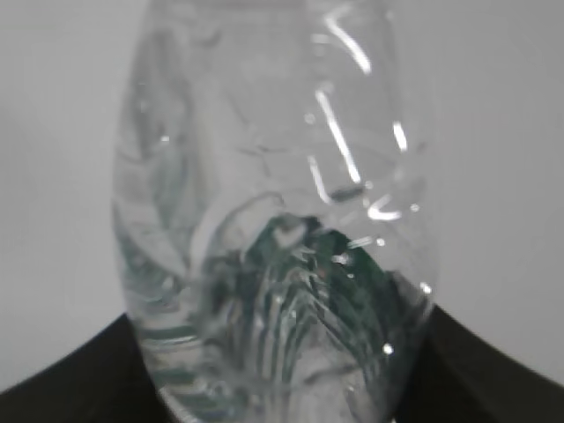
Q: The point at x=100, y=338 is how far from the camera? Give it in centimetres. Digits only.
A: 8.3
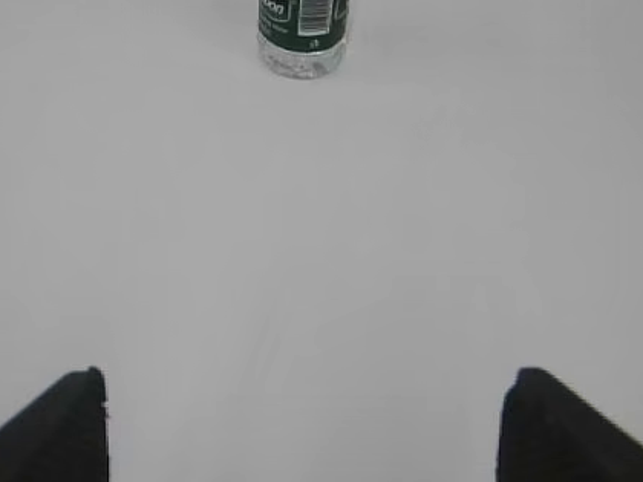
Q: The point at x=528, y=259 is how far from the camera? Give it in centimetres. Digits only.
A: 42.4
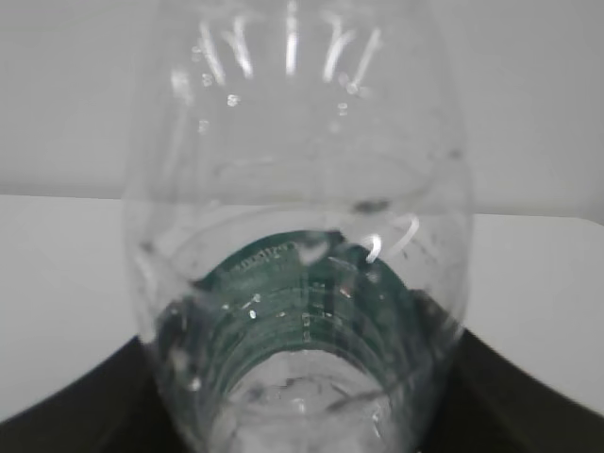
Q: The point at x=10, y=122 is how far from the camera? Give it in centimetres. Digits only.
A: 40.4
